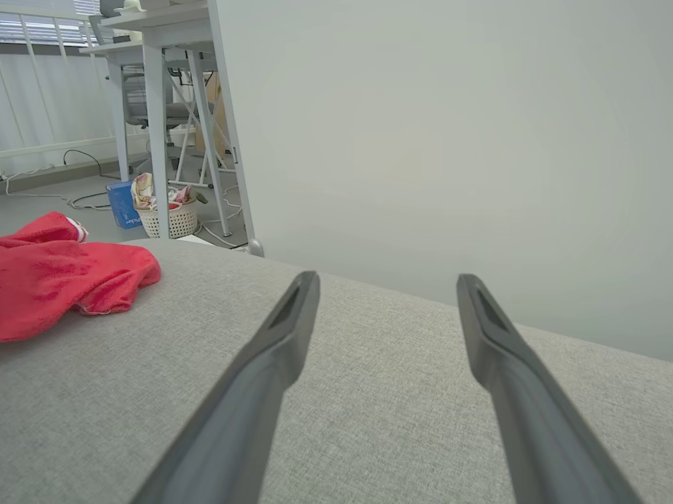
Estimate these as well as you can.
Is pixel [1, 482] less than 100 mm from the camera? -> no
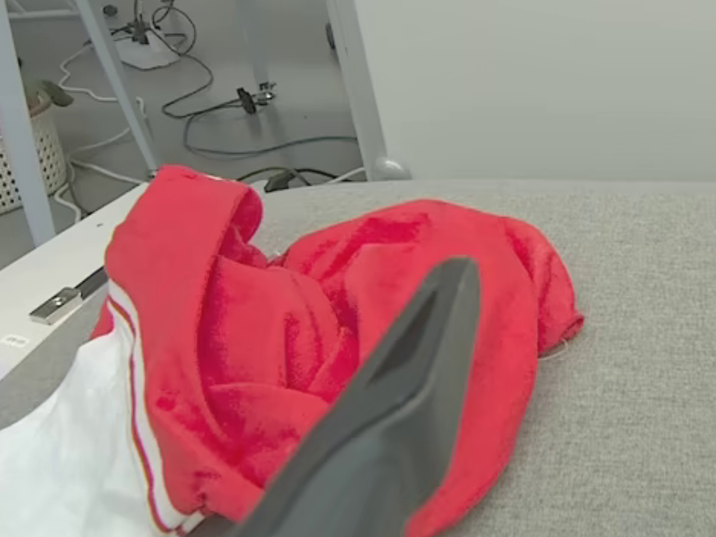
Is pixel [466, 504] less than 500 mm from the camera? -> yes
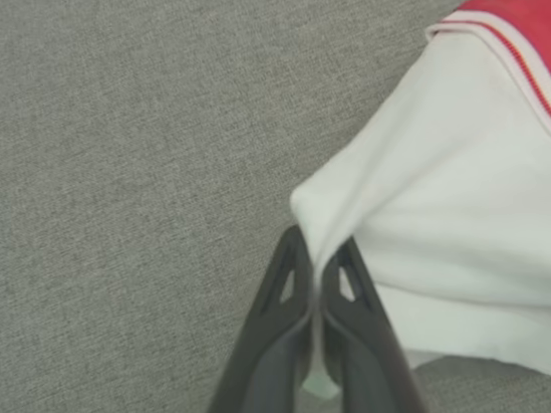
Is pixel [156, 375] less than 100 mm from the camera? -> no
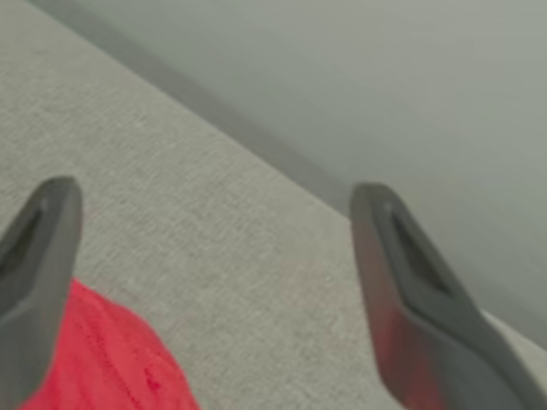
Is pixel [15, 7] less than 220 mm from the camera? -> no
